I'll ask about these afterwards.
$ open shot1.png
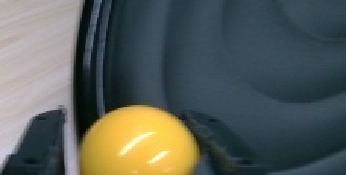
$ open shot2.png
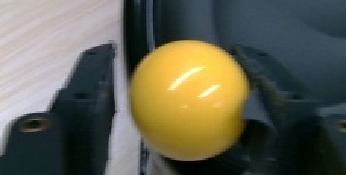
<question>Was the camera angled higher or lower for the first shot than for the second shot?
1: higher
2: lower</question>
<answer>1: higher</answer>
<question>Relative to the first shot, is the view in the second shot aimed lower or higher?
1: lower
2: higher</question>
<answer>1: lower</answer>
